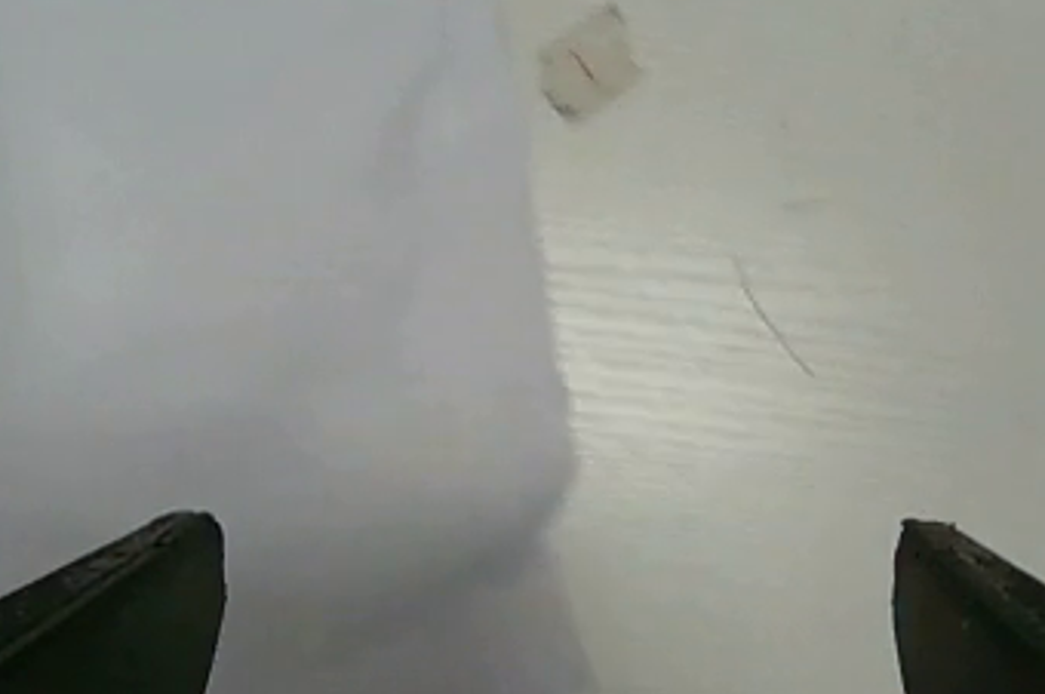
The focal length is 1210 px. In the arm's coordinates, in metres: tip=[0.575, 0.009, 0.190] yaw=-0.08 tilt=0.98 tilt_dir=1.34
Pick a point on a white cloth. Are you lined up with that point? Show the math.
White cloth: at (81, 167)
Where the gripper would land if it went straight down: (468, 529)
Offset right in the image ≈ -0.075 m
Offset up in the image ≈ 0.068 m
Image right, in the arm's axes = (cos(yaw), sin(yaw)) = (cos(-0.08), sin(-0.08)) = (0.997, -0.080)
Image up, in the arm's axes = (-sin(yaw), cos(yaw)) = (0.080, 0.997)
Move = offset right · image right + offset up · image up = -0.075 · (0.997, -0.080) + 0.068 · (0.080, 0.997) = (-0.069, 0.074) m
Target = tip + move = (0.575, 0.009) + (-0.069, 0.074) = (0.506, 0.083) m
Length of the move = √((-0.069)² + 0.074²) = 0.101 m
Lined up (within 0.02 m)? 0.101 ≥ 0.02, so no
